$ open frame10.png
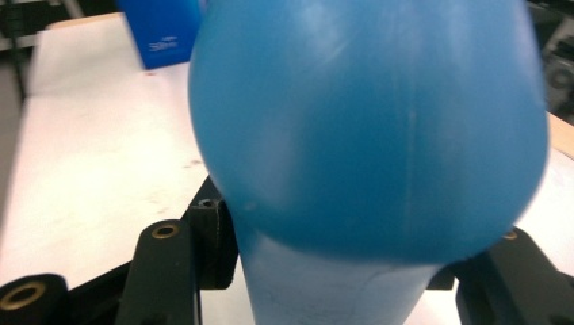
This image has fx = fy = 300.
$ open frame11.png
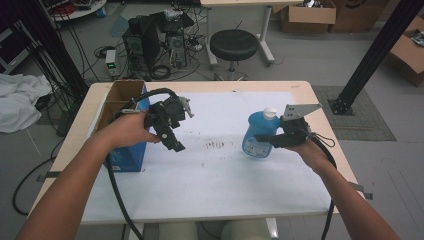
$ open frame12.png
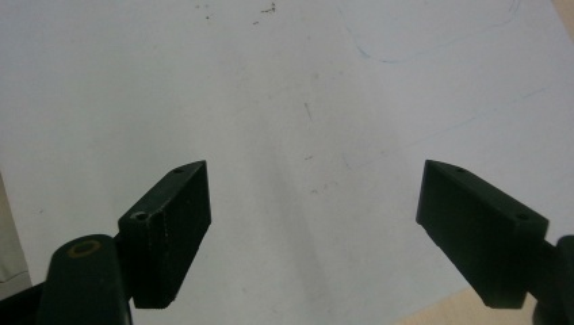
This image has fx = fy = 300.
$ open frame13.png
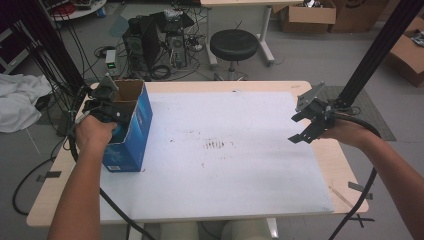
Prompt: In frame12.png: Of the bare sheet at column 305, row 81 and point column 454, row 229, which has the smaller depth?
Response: Looks like point column 454, row 229.

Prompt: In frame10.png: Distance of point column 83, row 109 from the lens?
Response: That's 348 mm.

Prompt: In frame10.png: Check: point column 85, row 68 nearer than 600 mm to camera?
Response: Yes

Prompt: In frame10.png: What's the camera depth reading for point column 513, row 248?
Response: 66 mm from the camera.

